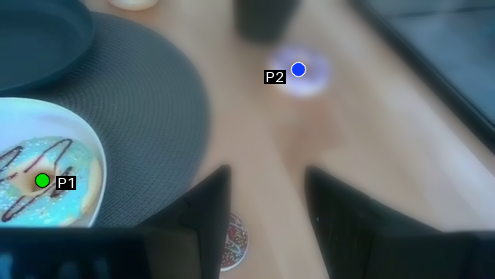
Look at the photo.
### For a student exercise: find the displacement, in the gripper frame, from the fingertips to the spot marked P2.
right 54 mm; up 27 mm; forward 238 mm

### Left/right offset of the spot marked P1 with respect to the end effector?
left 184 mm

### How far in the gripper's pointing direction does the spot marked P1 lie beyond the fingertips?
around 89 mm

